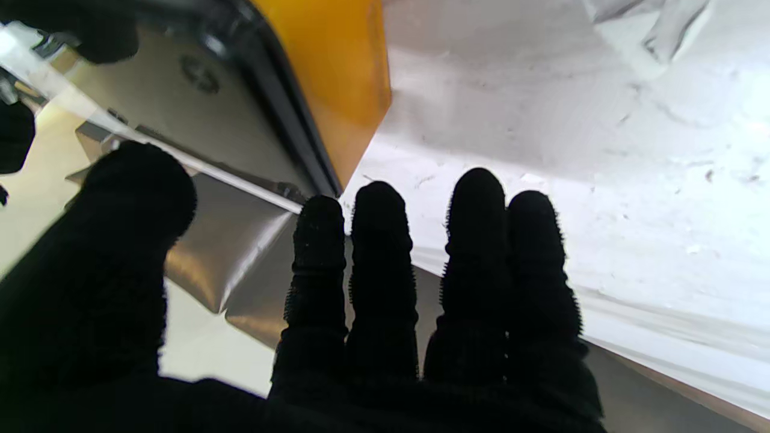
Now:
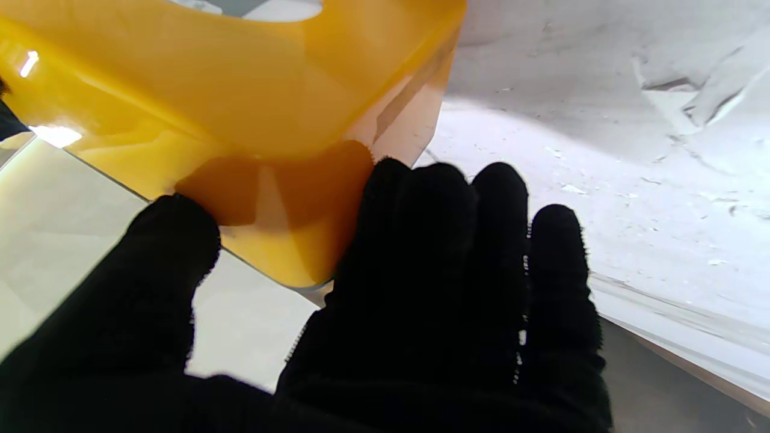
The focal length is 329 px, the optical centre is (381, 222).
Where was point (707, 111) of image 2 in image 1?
[671, 40]
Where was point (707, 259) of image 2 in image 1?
[685, 247]
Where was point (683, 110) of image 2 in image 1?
[644, 45]
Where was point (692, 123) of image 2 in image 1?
[655, 61]
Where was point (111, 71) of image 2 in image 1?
out of view
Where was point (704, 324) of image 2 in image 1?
[687, 331]
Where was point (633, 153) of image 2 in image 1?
[592, 116]
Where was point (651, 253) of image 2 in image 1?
[624, 249]
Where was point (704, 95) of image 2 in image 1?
[666, 18]
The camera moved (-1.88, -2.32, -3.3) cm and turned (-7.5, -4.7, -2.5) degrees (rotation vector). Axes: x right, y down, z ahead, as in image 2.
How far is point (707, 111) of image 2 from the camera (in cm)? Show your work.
In image 1: (671, 40)
Lens distortion: small
Without the rotation = (671, 40) rotated by (7.5, 4.7, 2.5) degrees = (764, -24)
Shift in y = -24 − 111 = -135 px
Pixels from centre = -24 − 222 = -246 px
Depth = (focal length × move down − pixels from centre × move ahead) ÷ shift = (329 × (-2.32) − (-246) × (-3.3)) ÷ (-135) = (-763.28 − 811.8) ÷ (-135) = -1575.08 ÷ (-135) = 11.7 cm
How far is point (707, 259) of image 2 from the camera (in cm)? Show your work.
In image 1: (685, 247)
Lens distortion: small
Without the rotation = (685, 247) rotated by (7.5, 4.7, 2.5) degrees = (737, 219)
Shift in y = 219 − 259 = -40 px
Pixels from centre = 219 − 222 = -3 px
Depth = (focal length × move down − pixels from centre × move ahead) ÷ shift = (329 × (-2.32) − (-3) × (-3.3)) ÷ (-40) = (-763.28 − 9.9) ÷ (-40) = -773.18 ÷ (-40) = 19.3 cm
